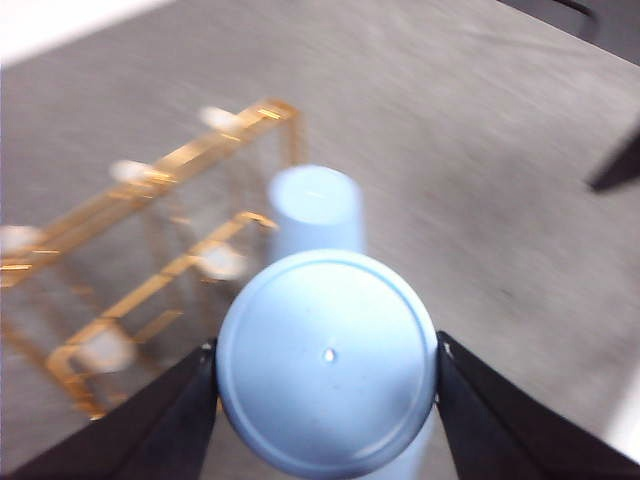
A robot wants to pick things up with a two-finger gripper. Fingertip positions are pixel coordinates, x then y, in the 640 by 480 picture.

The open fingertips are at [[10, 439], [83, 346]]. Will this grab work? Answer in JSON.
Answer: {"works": false, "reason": "slips"}

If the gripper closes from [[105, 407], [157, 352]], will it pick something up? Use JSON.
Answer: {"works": true}

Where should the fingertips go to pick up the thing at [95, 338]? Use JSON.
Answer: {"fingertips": [[92, 401], [147, 341]]}

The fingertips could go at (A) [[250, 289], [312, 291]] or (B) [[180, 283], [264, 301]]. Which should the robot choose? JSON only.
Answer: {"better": "B", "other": "finger_hits_object"}

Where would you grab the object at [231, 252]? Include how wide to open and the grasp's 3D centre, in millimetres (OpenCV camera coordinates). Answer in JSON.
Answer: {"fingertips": [[188, 294], [259, 278]], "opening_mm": 47, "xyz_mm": [-68, 30, 301]}

